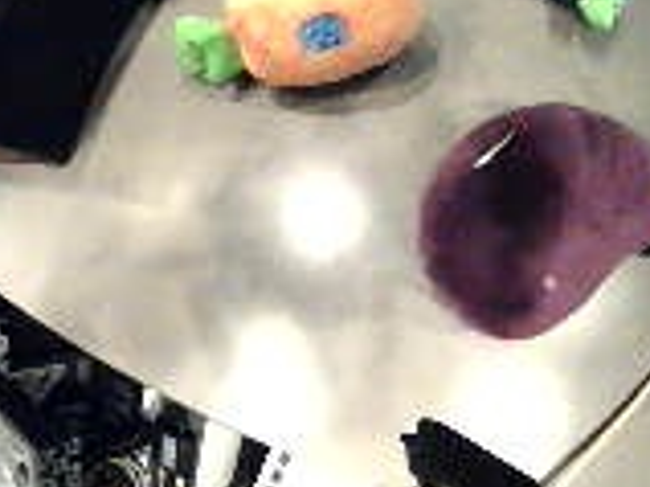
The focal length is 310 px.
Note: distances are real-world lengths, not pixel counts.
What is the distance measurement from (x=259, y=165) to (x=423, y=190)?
10.2cm

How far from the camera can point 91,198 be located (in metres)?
0.238

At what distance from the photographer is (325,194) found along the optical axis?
18.9 centimetres

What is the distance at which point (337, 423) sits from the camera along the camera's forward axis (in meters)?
0.161

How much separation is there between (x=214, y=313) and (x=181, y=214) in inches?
2.96

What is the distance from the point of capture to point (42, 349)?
0.974 feet

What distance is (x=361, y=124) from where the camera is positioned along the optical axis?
193mm

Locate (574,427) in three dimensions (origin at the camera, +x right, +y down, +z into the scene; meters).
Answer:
(0.154, 0.097, 0.131)

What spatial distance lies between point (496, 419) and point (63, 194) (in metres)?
0.405

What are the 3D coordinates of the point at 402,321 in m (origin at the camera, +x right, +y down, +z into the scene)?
(0.044, 0.042, 0.166)

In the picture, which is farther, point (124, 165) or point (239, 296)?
point (124, 165)

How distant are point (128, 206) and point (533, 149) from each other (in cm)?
25.9

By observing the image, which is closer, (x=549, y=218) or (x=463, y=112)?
(x=549, y=218)

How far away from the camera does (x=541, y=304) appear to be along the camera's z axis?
0.097 m

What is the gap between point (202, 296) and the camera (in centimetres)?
19.5

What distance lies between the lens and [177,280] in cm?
20.2

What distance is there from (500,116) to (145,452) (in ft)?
2.585

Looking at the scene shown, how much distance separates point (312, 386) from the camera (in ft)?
0.554

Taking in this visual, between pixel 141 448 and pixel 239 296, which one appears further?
pixel 141 448

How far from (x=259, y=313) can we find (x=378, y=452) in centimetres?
11.3

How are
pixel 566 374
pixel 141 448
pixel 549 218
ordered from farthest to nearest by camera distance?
pixel 141 448
pixel 566 374
pixel 549 218

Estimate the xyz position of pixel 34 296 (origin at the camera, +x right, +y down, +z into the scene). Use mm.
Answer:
(-308, 35, 243)

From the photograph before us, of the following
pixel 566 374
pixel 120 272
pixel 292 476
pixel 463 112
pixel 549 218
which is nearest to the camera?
pixel 549 218
